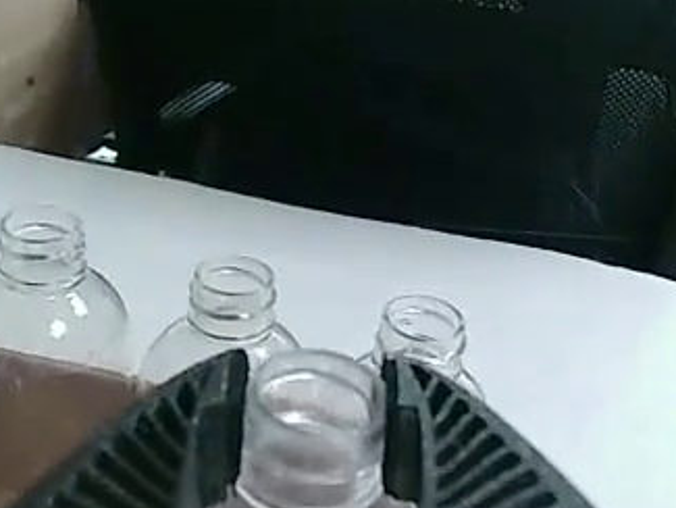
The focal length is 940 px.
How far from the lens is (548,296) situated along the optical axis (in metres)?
0.458

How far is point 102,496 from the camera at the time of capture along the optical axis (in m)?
0.100

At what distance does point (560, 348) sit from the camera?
41.9 cm

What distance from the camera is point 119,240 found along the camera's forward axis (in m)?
0.446

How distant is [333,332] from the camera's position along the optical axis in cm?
40.6

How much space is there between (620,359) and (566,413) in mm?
52

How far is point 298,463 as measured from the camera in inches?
4.96

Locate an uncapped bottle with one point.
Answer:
[313,434]

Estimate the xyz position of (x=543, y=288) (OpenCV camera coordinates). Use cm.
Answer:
(10.2, 1.7, 46.5)

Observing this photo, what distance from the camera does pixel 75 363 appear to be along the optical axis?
246 millimetres

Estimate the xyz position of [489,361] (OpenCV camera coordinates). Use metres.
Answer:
(0.065, 0.046, 0.406)

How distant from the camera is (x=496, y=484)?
0.104 m
